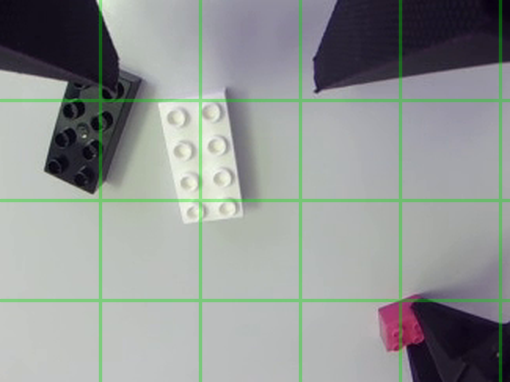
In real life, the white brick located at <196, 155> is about 6.2 cm long.
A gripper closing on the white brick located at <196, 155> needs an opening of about 3.0 cm.
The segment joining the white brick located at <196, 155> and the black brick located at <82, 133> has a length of 5.8 cm.
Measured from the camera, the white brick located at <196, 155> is 16.8 cm away.
